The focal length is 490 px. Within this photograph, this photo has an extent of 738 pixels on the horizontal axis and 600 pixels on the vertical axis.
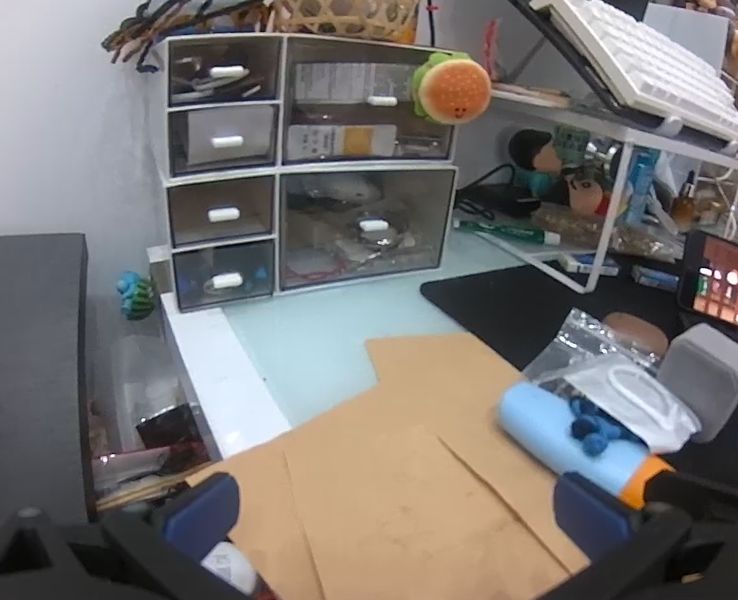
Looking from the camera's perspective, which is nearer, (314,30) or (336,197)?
(314,30)

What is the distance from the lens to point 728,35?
1.682ft

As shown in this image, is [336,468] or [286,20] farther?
[286,20]

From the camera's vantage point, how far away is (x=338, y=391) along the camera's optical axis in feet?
0.879

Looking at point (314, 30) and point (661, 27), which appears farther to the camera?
point (661, 27)

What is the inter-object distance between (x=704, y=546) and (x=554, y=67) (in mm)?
642

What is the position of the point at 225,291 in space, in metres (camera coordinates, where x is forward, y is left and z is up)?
(0.334, 0.101, 0.007)

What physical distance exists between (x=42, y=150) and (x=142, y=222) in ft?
0.414

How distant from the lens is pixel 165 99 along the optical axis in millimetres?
262

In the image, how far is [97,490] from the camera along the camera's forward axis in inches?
13.11

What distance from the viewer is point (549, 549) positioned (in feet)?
0.571

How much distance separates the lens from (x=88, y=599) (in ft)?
0.175

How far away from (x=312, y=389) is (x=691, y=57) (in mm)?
571

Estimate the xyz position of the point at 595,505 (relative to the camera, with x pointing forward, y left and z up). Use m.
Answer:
(0.094, -0.051, -0.045)

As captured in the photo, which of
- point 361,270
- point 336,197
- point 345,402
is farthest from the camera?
point 361,270

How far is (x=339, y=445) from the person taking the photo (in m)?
0.225

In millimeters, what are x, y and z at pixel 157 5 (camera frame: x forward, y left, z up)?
(297, 161, 228)

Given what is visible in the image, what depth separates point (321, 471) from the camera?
0.209m

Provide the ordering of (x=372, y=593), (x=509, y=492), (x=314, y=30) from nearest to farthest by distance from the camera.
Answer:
(x=372, y=593), (x=509, y=492), (x=314, y=30)

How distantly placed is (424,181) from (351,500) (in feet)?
0.851

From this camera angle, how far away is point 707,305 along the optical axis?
1.175 ft

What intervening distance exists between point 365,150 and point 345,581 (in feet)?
0.933

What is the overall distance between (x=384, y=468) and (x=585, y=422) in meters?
0.096
